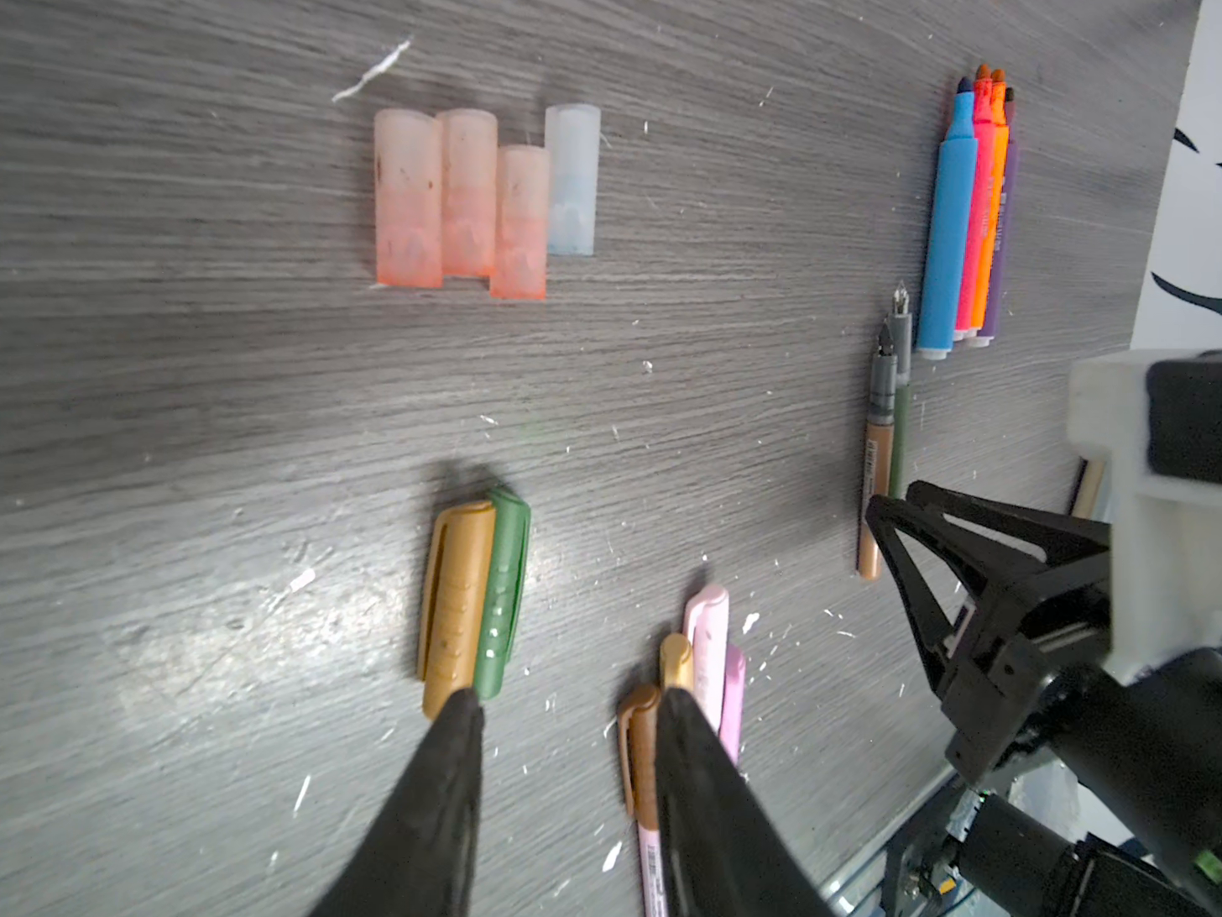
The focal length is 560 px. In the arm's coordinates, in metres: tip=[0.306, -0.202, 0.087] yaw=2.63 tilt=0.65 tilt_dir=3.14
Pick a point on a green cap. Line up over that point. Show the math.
Green cap: pixel (508, 564)
Spot straight below the gripper: (407, 559)
Offset right in the image ≈ 0.025 m
Offset up in the image ≈ -0.003 m
Image right, in the arm's axes = (cos(yaw), sin(yaw)) = (cos(2.63), sin(2.63)) = (-0.872, 0.490)
Image up, in the arm's axes = (-sin(yaw), cos(yaw)) = (-0.490, -0.872)
Move = offset right × image right + offset up × image up = 0.025 × (-0.872, 0.490) + (-0.003) × (-0.490, -0.872) = (-0.020, 0.015) m
Target = tip + move = (0.306, -0.202) + (-0.020, 0.015) = (0.286, -0.187) m
Length of the move = √((-0.020)² + 0.015²) = 0.025 m
Lined up before the move (within 0.02 m)? 0.025 ≥ 0.02, so no
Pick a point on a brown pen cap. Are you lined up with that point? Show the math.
Brown pen cap: pixel (637, 711)
Spot straight below the gripper: (407, 559)
Offset right in the image ≈ 0.081 m
Offset up in the image ≈ -0.074 m
Image right, in the arm's axes = (cos(yaw), sin(yaw)) = (cos(2.63), sin(2.63)) = (-0.872, 0.490)
Image up, in the arm's axes = (-sin(yaw), cos(yaw)) = (-0.490, -0.872)
Move = offset right × image right + offset up × image up = 0.081 × (-0.872, 0.490) + (-0.074) × (-0.490, -0.872) = (-0.034, 0.104) m
Target = tip + move = (0.306, -0.202) + (-0.034, 0.104) = (0.272, -0.098) m
Length of the move = √((-0.034)² + 0.104²) = 0.109 m
Lined up (within 0.02 m)? 0.109 ≥ 0.02, so no
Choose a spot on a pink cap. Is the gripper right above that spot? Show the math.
Pink cap: pixel (407, 130)
Spot straight below the gripper: (407, 559)
Offset right in the image ≈ -0.001 m
Offset up in the image ≈ 0.100 m
Image right, in the arm's axes = (cos(yaw), sin(yaw)) = (cos(2.63), sin(2.63)) = (-0.872, 0.490)
Image up, in the arm's axes = (-sin(yaw), cos(yaw)) = (-0.490, -0.872)
Move = offset right × image right + offset up × image up = -0.001 × (-0.872, 0.490) + 0.100 × (-0.490, -0.872) = (-0.048, -0.088) m
Target = tip + move = (0.306, -0.202) + (-0.048, -0.088) = (0.258, -0.290) m
Length of the move = √((-0.048)² + (-0.088)²) = 0.100 m
Lined up (within 0.02 m)? 0.100 ≥ 0.02, so no
